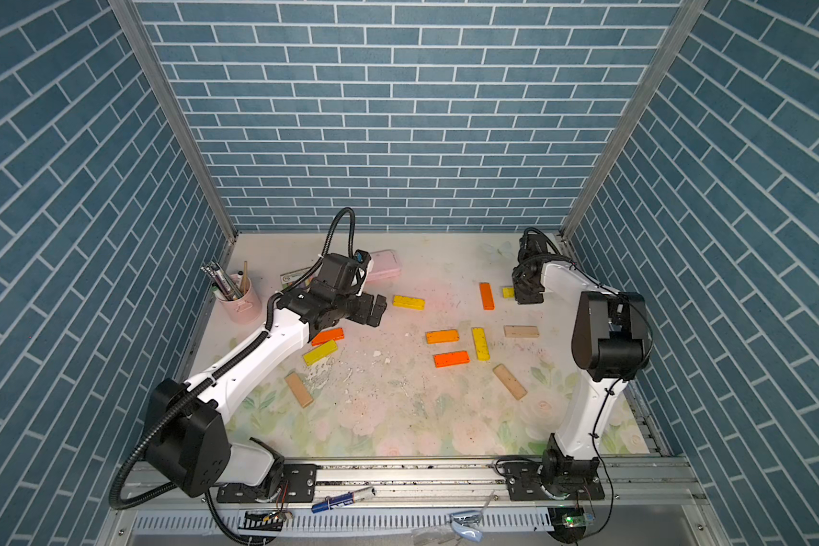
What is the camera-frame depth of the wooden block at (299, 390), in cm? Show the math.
Physical size ≈ 9.4 cm
Opposite edges: (289, 374), (309, 405)
Apparent size = √((309 − 289)² + (405 − 374)²) = 37 px
Focal length ≈ 350 px
Depth = focal length × physical size ÷ apparent size = 350 × 9.4 ÷ 37 = 88.9 cm
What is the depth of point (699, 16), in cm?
75.2
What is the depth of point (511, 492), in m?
0.740
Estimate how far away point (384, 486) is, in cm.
75.9
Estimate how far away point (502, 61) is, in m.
0.845
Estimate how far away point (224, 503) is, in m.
0.727
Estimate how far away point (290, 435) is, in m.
0.819
